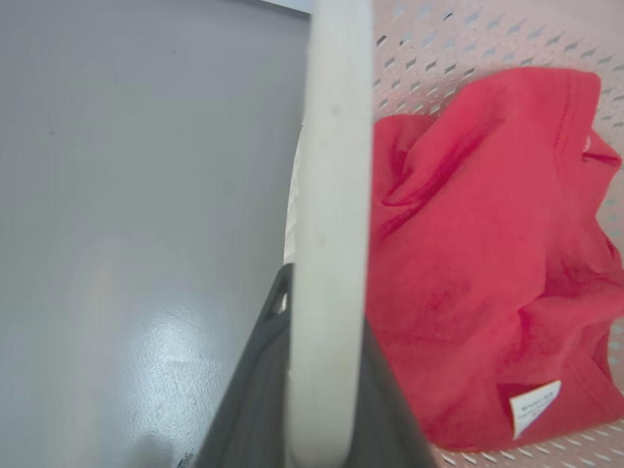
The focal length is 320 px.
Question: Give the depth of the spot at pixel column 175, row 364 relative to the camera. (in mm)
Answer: 185

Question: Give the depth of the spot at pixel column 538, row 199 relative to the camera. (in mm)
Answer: 140

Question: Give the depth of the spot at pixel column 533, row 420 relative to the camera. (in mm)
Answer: 149

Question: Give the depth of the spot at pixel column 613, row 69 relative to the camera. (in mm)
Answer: 154

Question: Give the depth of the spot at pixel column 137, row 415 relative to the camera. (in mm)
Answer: 179

